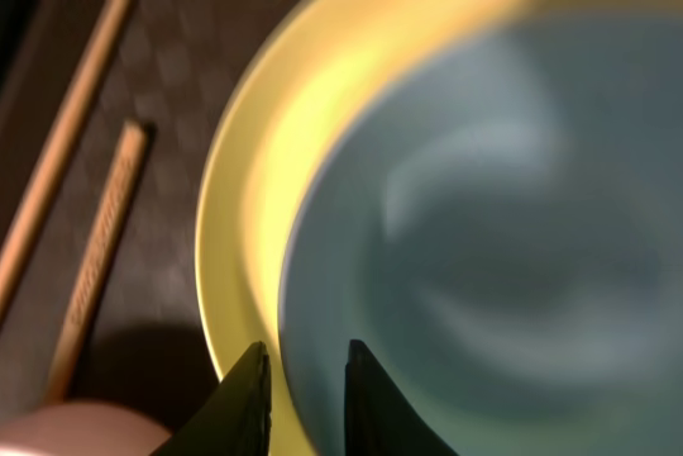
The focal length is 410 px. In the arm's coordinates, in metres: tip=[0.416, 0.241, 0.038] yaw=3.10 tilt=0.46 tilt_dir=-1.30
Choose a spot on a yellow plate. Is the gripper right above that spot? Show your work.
Yellow plate: at (347, 44)
Where the gripper would land: (319, 336)
Offset right in the image ≈ 0.008 m
Offset up in the image ≈ 0.087 m
Image right, in the arm's axes = (cos(yaw), sin(yaw)) = (cos(3.10), sin(3.10)) = (-0.999, 0.042)
Image up, in the arm's axes = (-sin(yaw), cos(yaw)) = (-0.042, -0.999)
Move = offset right · image right + offset up · image up = 0.008 · (-0.999, 0.042) + 0.087 · (-0.042, -0.999) = (-0.012, -0.087) m
New position = tip + move = (0.416, 0.241) + (-0.012, -0.087) = (0.404, 0.154) m
Length of the move = √((-0.012)² + (-0.087)²) = 0.088 m
Lined up (within 0.02 m)? 0.088 ≥ 0.02, so no
